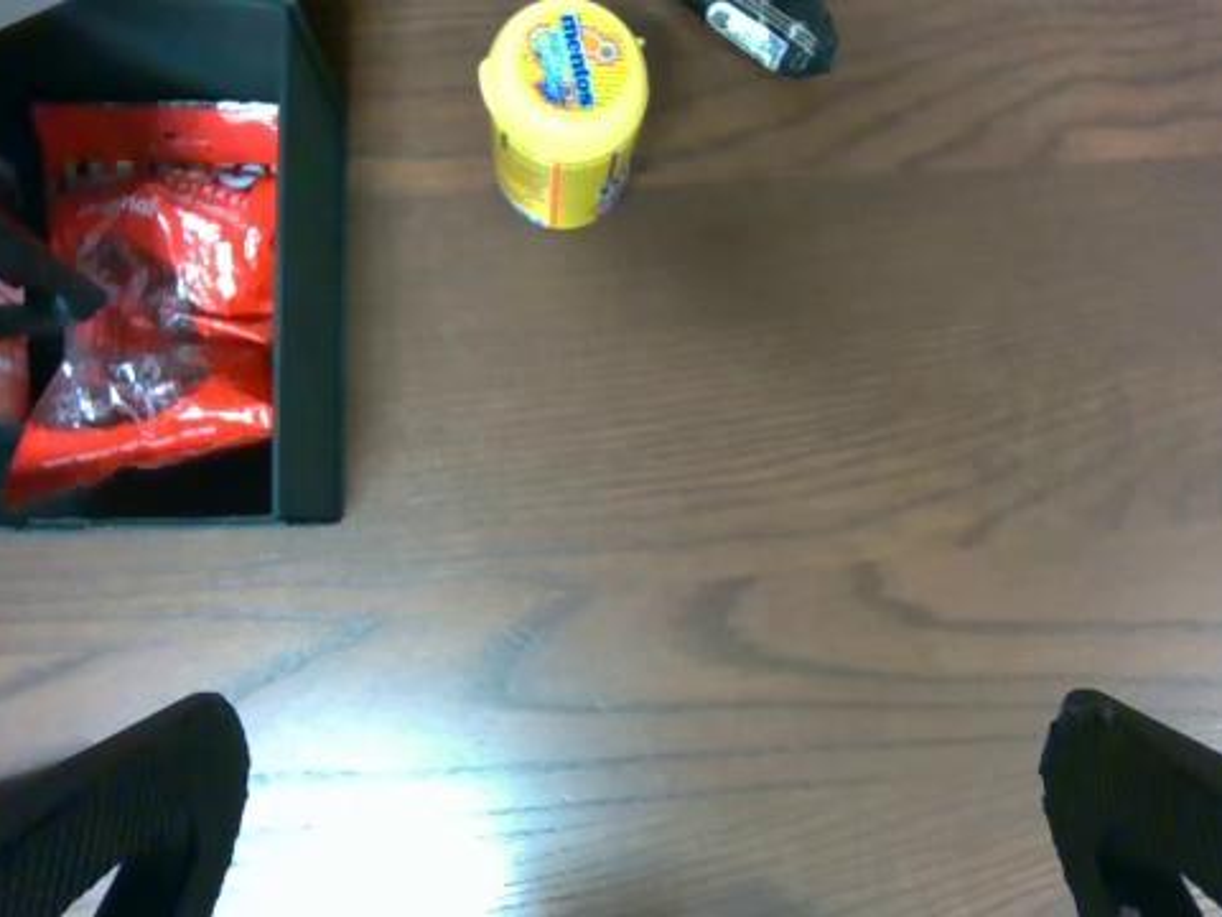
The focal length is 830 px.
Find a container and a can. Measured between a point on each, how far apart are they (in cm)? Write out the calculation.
Container: pixel (105, 49), depth ≈ 29.0 cm
Can: pixel (563, 67), depth ≈ 27.8 cm
Offset across the image ≈ 16.4 cm
Depth offset = 29.0 - 27.8 = 1.2 cm
Total distance = sqrt(offset across the image^2 + depth offset^2) = sqrt(16.4^2 + 1.2^2) = 16.4 cm
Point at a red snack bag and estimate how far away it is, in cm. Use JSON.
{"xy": [156, 398], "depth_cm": 28.7}
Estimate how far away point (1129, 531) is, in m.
0.390
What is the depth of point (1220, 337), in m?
0.405
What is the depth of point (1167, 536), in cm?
39.3
